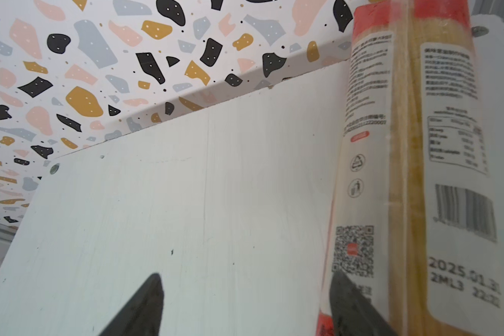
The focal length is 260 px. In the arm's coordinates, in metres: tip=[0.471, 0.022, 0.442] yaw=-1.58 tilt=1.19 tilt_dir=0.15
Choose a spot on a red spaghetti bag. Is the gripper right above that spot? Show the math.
Red spaghetti bag: at (408, 170)
Where the gripper would land: (293, 317)
Gap right in the image ≈ 0.077 m
Gap up in the image ≈ 0.056 m
Image right, in the arm's axes = (cos(yaw), sin(yaw)) = (cos(-1.58), sin(-1.58)) = (-0.009, -1.000)
Image up, in the arm's axes = (-sin(yaw), cos(yaw)) = (1.000, -0.009)
Move = gap right × image right + gap up × image up = 0.077 × (-0.009, -1.000) + 0.056 × (1.000, -0.009) = (0.055, -0.078) m
Target = tip + move = (0.471, 0.022) + (0.055, -0.078) = (0.526, -0.056) m
Length of the move = √(0.055² + (-0.078)²) = 0.095 m
Lined up (within 0.02 m)? 0.095 ≥ 0.02, so no
